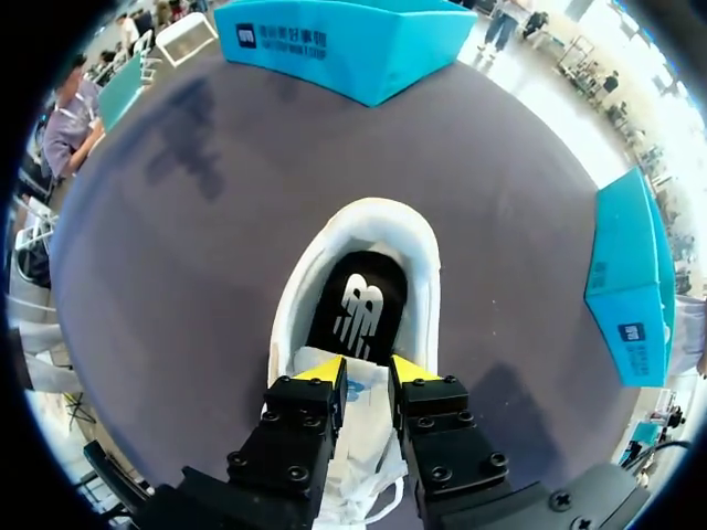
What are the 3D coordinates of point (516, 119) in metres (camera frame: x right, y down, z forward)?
(0.268, -0.276, 0.292)

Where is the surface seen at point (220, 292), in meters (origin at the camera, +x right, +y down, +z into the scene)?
(-0.137, 0.019, 0.183)

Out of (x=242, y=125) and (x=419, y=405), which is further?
(x=242, y=125)

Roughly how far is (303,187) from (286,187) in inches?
0.67

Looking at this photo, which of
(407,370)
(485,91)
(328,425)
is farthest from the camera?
(485,91)

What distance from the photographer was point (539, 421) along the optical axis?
0.647 ft

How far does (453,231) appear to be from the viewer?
0.22m

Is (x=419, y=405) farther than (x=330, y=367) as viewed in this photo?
No

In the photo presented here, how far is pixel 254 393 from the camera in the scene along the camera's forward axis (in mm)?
170

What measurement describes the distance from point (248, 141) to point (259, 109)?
0.06m

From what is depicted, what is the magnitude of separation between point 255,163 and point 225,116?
4.73 inches

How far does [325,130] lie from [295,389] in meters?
0.26

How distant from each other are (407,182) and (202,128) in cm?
28.7

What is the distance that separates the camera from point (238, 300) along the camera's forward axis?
0.603 feet

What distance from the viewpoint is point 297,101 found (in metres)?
0.23

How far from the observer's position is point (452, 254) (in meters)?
0.22

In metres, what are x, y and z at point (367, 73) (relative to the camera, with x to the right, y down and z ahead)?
(-0.002, -0.228, 0.196)

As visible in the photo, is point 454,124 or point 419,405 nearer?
point 419,405

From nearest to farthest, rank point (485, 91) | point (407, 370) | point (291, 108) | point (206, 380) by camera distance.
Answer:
1. point (407, 370)
2. point (206, 380)
3. point (291, 108)
4. point (485, 91)

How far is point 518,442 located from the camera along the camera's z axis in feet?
0.62

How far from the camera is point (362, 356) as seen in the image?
15.0 centimetres

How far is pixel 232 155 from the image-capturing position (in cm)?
20.9

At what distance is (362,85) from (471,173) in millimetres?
171
